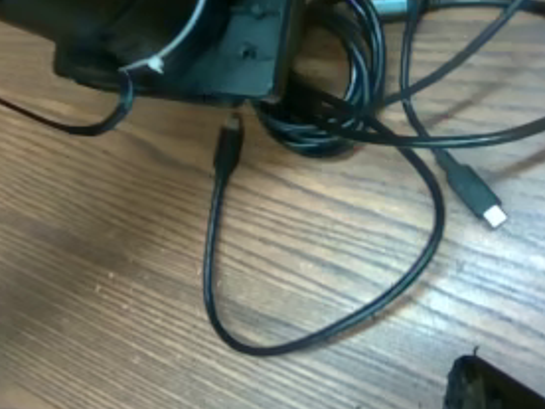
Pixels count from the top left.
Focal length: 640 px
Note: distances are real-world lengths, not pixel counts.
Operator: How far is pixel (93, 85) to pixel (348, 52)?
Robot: About 5.2 inches
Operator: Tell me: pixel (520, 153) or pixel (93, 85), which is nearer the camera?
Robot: Pixel (93, 85)
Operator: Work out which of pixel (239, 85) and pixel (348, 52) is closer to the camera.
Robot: Pixel (239, 85)
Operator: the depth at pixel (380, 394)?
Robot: About 12.1 inches
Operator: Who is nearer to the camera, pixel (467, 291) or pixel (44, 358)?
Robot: Pixel (467, 291)
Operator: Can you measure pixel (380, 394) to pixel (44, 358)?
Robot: About 7.3 inches
